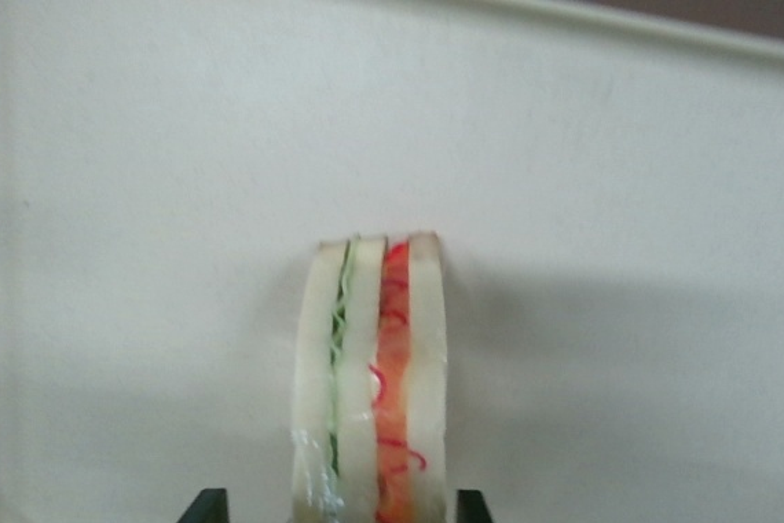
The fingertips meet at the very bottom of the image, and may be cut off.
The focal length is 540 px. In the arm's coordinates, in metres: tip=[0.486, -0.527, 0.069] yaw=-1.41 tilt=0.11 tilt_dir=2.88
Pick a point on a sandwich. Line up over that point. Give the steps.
Sandwich: at (370, 454)
Where the gripper would land: (345, 508)
Offset right in the picture ≈ 0.009 m
Offset up in the picture ≈ 0.022 m
Picture right, in the arm's axes = (cos(yaw), sin(yaw)) = (cos(-1.41), sin(-1.41)) = (0.160, -0.987)
Picture up, in the arm's axes = (-sin(yaw), cos(yaw)) = (0.987, 0.160)
Move = offset right × picture right + offset up × picture up = 0.009 × (0.160, -0.987) + 0.022 × (0.987, 0.160) = (0.023, -0.005) m
Goal = tip + move = (0.486, -0.527) + (0.023, -0.005) = (0.509, -0.532) m
Length of the move = √(0.023² + (-0.005)²) = 0.024 m
Lined up to begin with (within 0.02 m)? 0.024 ≥ 0.02, so no
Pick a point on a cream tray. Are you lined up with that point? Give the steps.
Cream tray: at (601, 207)
Where the gripper would land: (345, 508)
Offset right in the picture ≈ 0.090 m
Offset up in the picture ≈ 0.088 m
Picture right, in the arm's axes = (cos(yaw), sin(yaw)) = (cos(-1.41), sin(-1.41)) = (0.160, -0.987)
Picture up, in the arm's axes = (-sin(yaw), cos(yaw)) = (0.987, 0.160)
Move = offset right × picture right + offset up × picture up = 0.090 × (0.160, -0.987) + 0.088 × (0.987, 0.160) = (0.101, -0.075) m
Goal = tip + move = (0.486, -0.527) + (0.101, -0.075) = (0.587, -0.602) m
Length of the move = √(0.101² + (-0.075)²) = 0.126 m
Lined up (within 0.02 m)? 0.126 ≥ 0.02, so no
